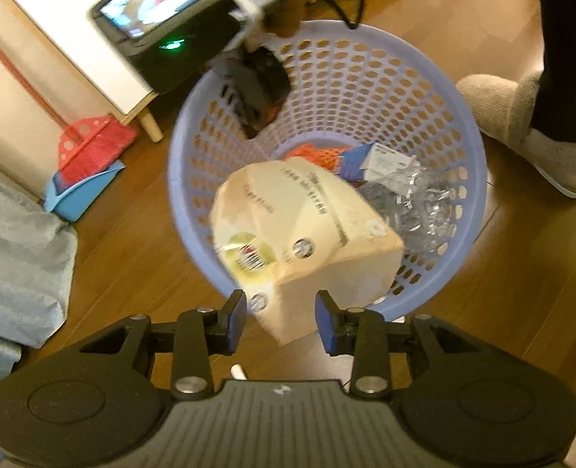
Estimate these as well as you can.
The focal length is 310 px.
Need the farther of point column 316, row 354 and the perforated lavender plastic basket near column 471, row 154 from the camera. Tell me briefly.
The farther one is point column 316, row 354.
what depth is point column 387, row 5 at
Tell me briefly.
26.1 inches from the camera.
Find the difference in distance from the camera, point column 490, row 84 versus point column 477, row 163. Tell me briefly.
Around 5.9 inches, I think.
Report the depth value at point column 39, row 146. Tell me briefly.
It's 26.7 inches away.
